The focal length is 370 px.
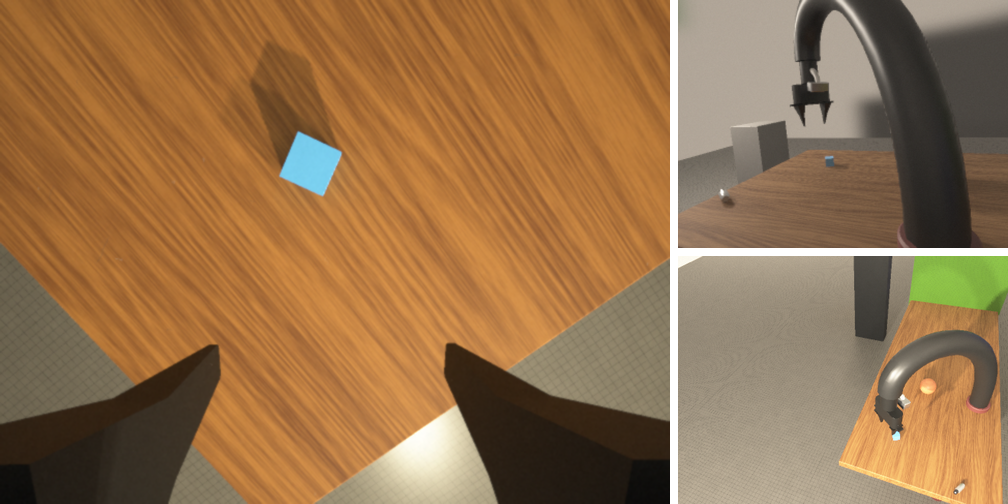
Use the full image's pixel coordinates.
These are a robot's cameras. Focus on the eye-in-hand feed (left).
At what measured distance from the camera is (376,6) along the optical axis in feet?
0.608

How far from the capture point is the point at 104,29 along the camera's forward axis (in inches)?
7.32

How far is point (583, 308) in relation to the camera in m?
0.214

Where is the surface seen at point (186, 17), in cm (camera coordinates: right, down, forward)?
(-7.4, -11.7, 18.5)

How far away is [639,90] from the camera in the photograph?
193mm

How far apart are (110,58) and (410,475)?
1.344 m

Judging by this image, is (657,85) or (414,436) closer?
(657,85)

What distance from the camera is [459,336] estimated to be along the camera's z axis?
0.216m

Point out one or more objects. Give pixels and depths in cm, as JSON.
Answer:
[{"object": "cube", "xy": [310, 163], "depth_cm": 17.6}]

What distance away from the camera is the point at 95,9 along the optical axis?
18.4cm

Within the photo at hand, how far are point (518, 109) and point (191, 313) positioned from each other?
8.30 inches

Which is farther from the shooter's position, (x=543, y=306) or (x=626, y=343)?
(x=626, y=343)

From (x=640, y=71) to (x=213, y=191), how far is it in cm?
23.3

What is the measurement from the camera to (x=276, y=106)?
193 millimetres

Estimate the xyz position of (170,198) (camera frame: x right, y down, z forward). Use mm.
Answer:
(-90, -29, 201)

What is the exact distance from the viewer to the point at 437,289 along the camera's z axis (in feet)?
0.691

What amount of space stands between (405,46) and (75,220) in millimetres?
199
